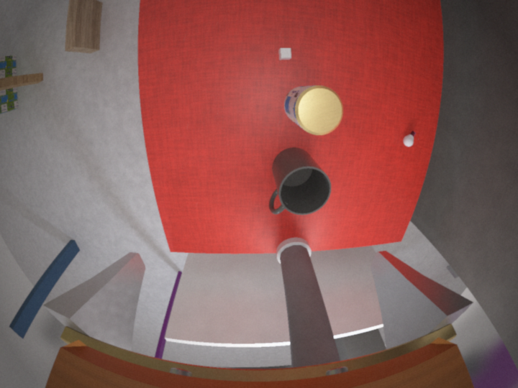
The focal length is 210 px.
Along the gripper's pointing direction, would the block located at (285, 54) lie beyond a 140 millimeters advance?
yes
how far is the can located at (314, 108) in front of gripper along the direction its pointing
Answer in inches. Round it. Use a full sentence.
Along the tool axis, the can located at (314, 108) sits beyond the tool tip by 9 inches.
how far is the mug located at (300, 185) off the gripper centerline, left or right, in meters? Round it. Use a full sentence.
Measured sideways from the fingers, the position of the mug located at (300, 185) is 0.09 meters to the right.
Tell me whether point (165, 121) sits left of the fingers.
yes
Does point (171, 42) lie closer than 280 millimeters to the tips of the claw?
no
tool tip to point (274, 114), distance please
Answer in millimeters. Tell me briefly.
Straight-line range from the fingertips to point (274, 114): 347 millimeters.
